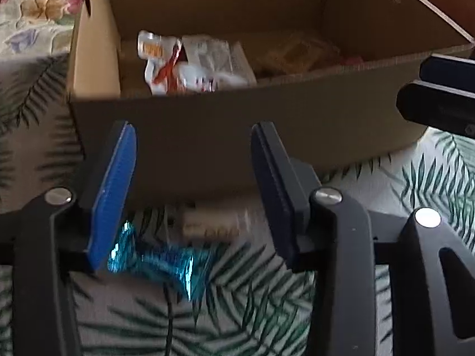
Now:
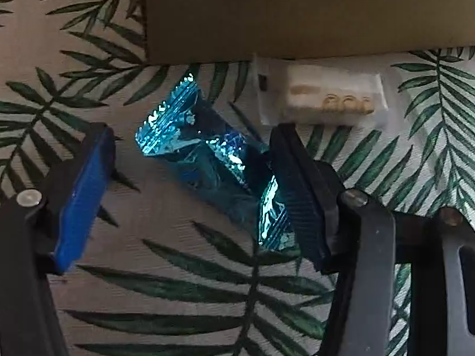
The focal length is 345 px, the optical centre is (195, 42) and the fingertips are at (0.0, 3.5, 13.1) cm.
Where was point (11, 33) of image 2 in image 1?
[18, 193]
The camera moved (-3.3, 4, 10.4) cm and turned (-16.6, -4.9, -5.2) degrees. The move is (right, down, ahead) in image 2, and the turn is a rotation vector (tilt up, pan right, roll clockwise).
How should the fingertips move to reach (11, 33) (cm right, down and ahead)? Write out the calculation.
Match in image 1: (18, 193)
Lens distortion: too large to triangulate
Depth by eye ≈ 15.2 cm
Right of the camera ≈ -9.0 cm
Down from the camera ≈ -0.4 cm
From the fingertips = (right, down, depth) - fingertips = (-9.0, -0.4, 15.2) - (0.0, 3.5, 13.1) = (-9.0, -3.9, 2.1) cm
Is that point where the fingertips would close? no
